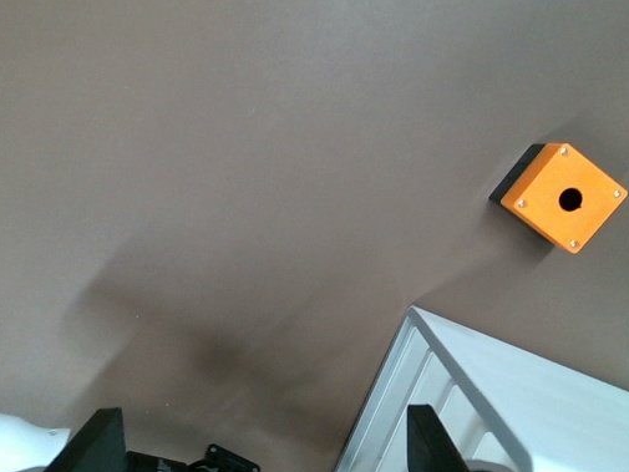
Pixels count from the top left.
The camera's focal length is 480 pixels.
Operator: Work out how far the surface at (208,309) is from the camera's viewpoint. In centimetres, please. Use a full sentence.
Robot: Along the camera's viewing axis, the surface at (208,309) is 52.3 cm out.
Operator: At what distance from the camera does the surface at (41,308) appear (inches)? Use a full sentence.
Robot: The estimated depth of the surface at (41,308) from the camera is 20.5 in.
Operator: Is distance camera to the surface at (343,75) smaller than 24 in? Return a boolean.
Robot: true
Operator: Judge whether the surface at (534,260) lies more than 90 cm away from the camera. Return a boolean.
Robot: false
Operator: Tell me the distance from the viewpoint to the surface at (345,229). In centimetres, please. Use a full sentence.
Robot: In camera coordinates, the surface at (345,229) has a depth of 50.9 cm.
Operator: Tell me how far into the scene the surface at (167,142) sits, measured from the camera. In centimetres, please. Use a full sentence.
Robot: The distance from the camera to the surface at (167,142) is 48.9 cm.
